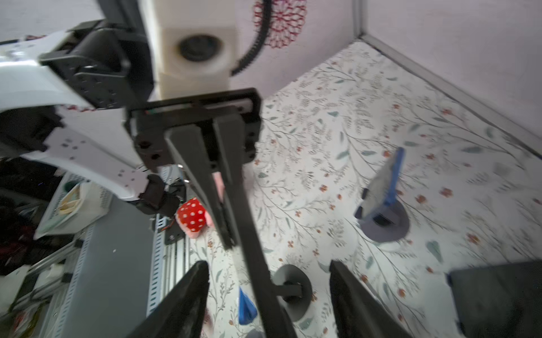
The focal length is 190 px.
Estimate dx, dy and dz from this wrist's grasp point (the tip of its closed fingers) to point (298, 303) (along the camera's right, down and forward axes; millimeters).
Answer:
(54, 186, 248)

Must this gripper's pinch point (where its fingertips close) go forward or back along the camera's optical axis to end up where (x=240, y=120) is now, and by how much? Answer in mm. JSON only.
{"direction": "forward", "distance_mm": 40}

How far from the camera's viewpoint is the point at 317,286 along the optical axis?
346 mm

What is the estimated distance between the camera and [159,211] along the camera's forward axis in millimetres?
525

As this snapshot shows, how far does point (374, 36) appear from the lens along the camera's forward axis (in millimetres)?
617

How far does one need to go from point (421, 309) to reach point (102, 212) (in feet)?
3.192

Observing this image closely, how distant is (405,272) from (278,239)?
0.229 metres

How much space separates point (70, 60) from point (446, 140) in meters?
0.563

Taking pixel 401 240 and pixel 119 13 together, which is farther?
pixel 401 240

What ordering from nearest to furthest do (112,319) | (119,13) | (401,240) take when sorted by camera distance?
(119,13), (401,240), (112,319)

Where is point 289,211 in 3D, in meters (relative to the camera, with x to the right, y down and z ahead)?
(0.046, 0.104, 0.438)

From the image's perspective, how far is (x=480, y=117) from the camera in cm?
37.1

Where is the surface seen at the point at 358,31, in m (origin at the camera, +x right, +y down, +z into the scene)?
(0.308, -0.429, 0.652)

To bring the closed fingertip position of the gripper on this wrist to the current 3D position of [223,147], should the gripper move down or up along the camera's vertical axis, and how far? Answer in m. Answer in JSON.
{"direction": "up", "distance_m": 0.061}

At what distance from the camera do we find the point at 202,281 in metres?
0.090

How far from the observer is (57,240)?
865 mm

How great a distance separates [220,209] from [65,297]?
0.901 metres

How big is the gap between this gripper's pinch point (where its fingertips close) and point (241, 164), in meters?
0.062

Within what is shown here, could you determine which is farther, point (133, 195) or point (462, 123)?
point (133, 195)

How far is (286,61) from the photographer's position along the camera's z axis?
0.684 m

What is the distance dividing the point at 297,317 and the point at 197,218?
30.0 cm

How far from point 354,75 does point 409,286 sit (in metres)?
0.496

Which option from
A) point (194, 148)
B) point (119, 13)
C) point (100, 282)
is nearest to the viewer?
point (194, 148)

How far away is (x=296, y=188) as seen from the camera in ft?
1.504

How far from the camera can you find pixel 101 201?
0.725m

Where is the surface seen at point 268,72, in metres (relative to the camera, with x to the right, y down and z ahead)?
(-0.003, -0.313, 0.693)

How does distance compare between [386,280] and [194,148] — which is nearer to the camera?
[194,148]
